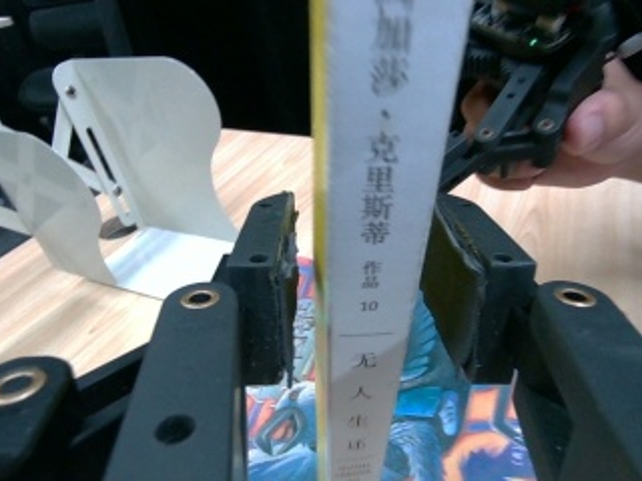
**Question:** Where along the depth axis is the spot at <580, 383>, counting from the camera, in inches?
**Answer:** About 2.2 in.

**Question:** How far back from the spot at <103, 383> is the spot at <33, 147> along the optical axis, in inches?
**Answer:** About 8.5 in.

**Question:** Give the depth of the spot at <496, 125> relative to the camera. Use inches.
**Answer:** About 7.0 in.

